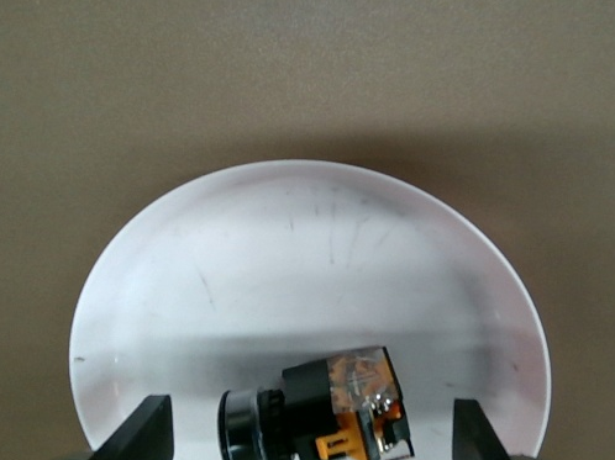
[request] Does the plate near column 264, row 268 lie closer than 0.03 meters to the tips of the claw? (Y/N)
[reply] N
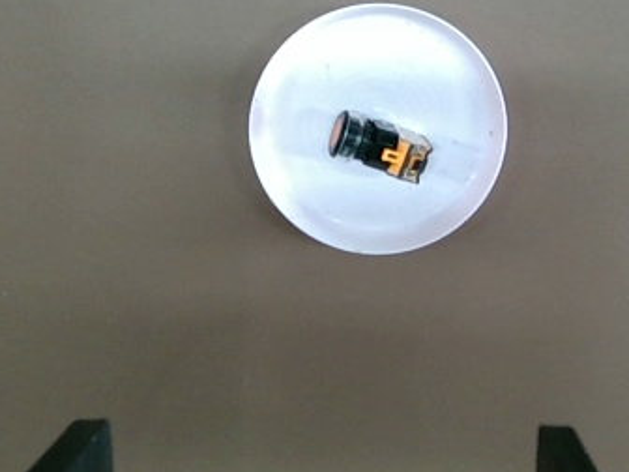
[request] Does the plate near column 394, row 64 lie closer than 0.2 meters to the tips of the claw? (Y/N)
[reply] N
